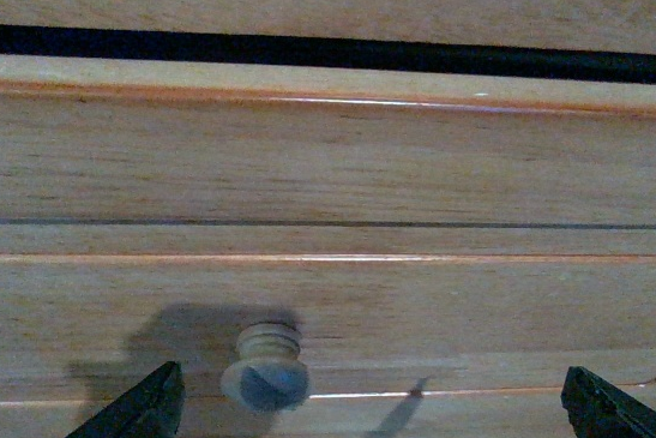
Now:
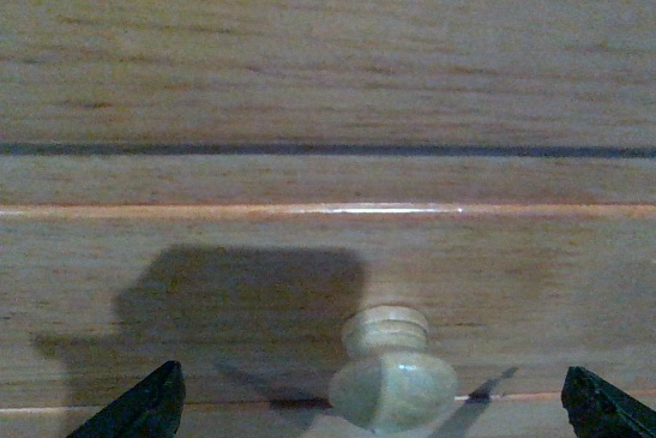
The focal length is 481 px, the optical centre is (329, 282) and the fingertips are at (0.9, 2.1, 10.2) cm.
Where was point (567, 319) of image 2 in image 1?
[405, 334]
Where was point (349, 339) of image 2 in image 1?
[240, 347]
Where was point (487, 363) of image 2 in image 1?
[357, 366]
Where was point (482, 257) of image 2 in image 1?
[326, 290]
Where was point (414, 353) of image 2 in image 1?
[278, 356]
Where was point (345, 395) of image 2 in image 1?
[233, 388]
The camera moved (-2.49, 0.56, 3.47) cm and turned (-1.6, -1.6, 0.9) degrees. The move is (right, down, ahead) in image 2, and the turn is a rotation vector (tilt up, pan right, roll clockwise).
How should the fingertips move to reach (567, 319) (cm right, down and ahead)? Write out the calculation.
In image 1: (405, 334)
Lens distortion: small
With the camera's turn undone = (405, 334) rotated by (1.6, 1.6, -0.9) degrees = (419, 319)
Disparity in x = 419 − 567 = -148 px
Pixels from centre = 419 − 329 = 90 px
Depth = (focal length × move right − pixels from centre × move ahead) ÷ disparity = (481 × (-2.49) − 90 × 3.47) ÷ (-148) = (-1197.69 − 312.3) ÷ (-148) = -1509.99 ÷ (-148) = 10.2 cm
Right of the camera = (x − centre x) × depth ÷ focal length = (567 − 329) × 10.2 ÷ 481 = 5.0 cm
Down from the camera = (y − centre y) × depth ÷ focal length = (319 − 282) × 10.2 ÷ 481 = 0.8 cm
Offset = (right, down, depth) − fingertips = (5.0, 0.8, 10.2) − (0.9, 2.1, 10.2) = (4.1, -1.3, 0.0) cm
If I closed now, would that point be between the fingertips? maybe
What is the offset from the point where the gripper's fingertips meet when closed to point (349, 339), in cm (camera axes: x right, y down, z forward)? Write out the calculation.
In image 1: (240, 347)
Lens distortion: small
With the camera's turn undone = (240, 347) rotated by (1.6, 1.6, -0.9) degrees = (255, 334)
Disparity in x = 255 − 349 = -94 px
Pixels from centre = 255 − 329 = -74 px
Depth = (focal length × move right − pixels from centre × move ahead) ÷ disparity = (481 × (-2.49) − (-74) × 3.47) ÷ (-94) = (-1197.69 − (-256.78)) ÷ (-94) = -940.91 ÷ (-94) = 10.0 cm
Right of the camera = (x − centre x) × depth ÷ focal length = (349 − 329) × 10.0 ÷ 481 = 0.4 cm
Down from the camera = (y − centre y) × depth ÷ focal length = (339 − 282) × 10.0 ÷ 481 = 1.2 cm
Offset = (right, down, depth) − fingertips = (0.4, 1.2, 10.0) − (0.9, 2.1, 10.2) = (-0.5, -0.9, -0.2) cm
If I closed now, would that point be between the fingertips? yes
